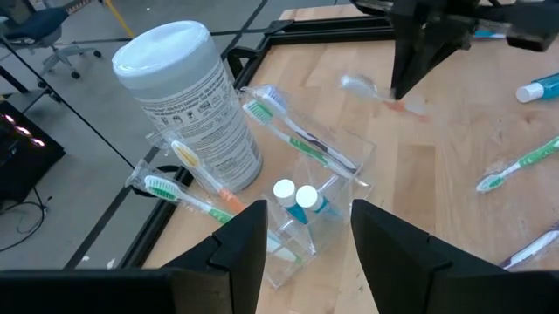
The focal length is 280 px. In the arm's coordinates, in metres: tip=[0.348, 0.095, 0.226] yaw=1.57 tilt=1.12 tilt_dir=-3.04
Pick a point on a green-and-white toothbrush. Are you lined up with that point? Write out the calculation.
Green-and-white toothbrush: pixel (493, 180)
Going straight down, the gripper lands: below the picture
Gap right in the picture ≈ 0.197 m
Gap up in the picture ≈ 0.147 m
Picture right, in the arm's axes = (cos(yaw), sin(yaw)) = (cos(1.57), sin(1.57)) = (0.001, 1.000)
Picture up, in the arm's axes = (-sin(yaw), cos(yaw)) = (-1.000, 0.001)
Move = gap right * picture right + gap up * picture up = 0.197 * (0.001, 1.000) + 0.147 * (-1.000, 0.001) = (-0.147, 0.197) m
Goal = tip + move = (0.348, 0.095) + (-0.147, 0.197) = (0.201, 0.292) m
Distance to move = sqrt((-0.147)^2 + 0.197^2) = 0.246 m
Lined up (within 0.02 m)? 0.246 >= 0.02, so no
